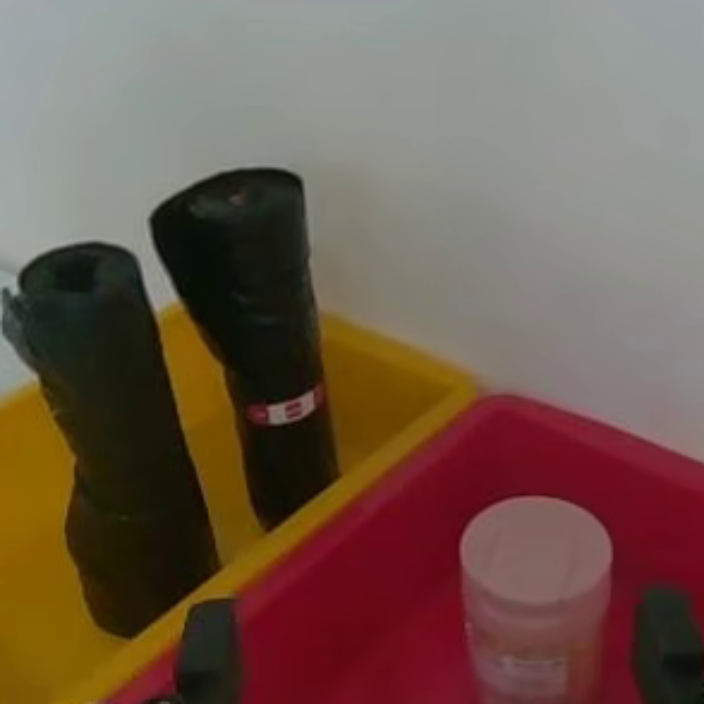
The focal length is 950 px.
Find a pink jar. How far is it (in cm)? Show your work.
Pixel: (537, 614)
Edges: (465, 620), (604, 620)
Size in pixels = 604 - 465 = 139 px
True size: about 4.5 cm
Distance = focal length * true size / size in pixels = 950 * 4.5 / 139 = 30.8 cm
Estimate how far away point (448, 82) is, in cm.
35.2
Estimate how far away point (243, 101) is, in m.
0.439
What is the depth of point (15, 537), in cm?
45.1
